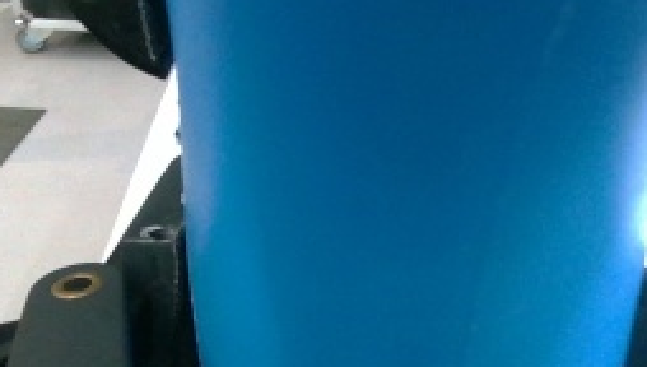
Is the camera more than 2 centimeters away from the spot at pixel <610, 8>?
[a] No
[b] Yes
[b] Yes
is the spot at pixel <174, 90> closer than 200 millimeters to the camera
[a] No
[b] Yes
[a] No
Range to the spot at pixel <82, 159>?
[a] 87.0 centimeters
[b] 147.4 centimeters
[b] 147.4 centimeters
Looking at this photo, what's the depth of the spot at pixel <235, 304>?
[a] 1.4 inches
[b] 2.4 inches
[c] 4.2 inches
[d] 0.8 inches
[b] 2.4 inches
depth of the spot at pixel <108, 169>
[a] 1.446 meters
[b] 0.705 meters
[a] 1.446 meters
